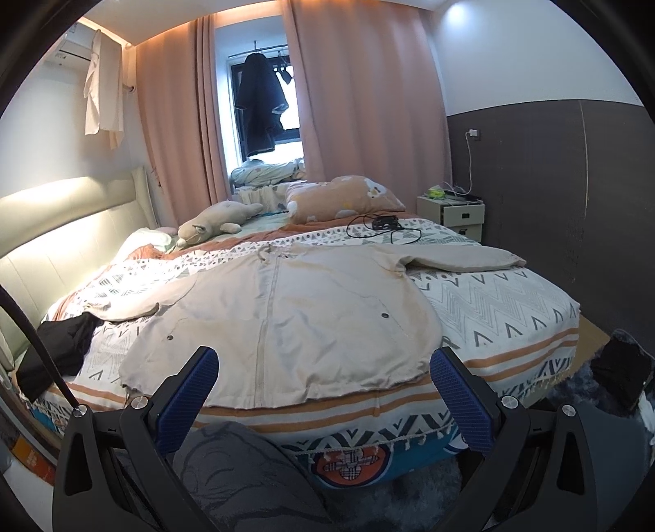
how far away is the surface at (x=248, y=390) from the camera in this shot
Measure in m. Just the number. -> 0.38
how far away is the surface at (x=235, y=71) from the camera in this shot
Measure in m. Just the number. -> 1.84
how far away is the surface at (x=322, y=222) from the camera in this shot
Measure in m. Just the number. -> 1.34
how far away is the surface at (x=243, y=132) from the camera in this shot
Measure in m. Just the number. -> 1.90
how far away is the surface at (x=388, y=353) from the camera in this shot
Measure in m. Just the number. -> 0.41
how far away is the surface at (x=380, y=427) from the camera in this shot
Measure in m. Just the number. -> 0.36
